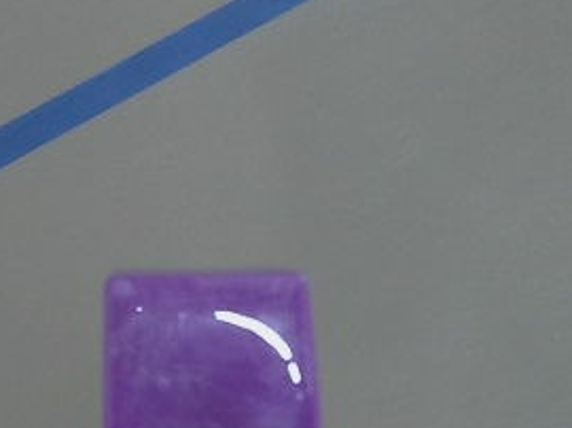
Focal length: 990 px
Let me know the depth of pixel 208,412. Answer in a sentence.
The distance between the camera and pixel 208,412 comes out to 13.8 cm.
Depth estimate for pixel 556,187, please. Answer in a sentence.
The scene depth at pixel 556,187 is 28.8 cm.
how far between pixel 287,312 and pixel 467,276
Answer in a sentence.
A string stretched from pixel 287,312 to pixel 467,276 would measure 14.6 cm.
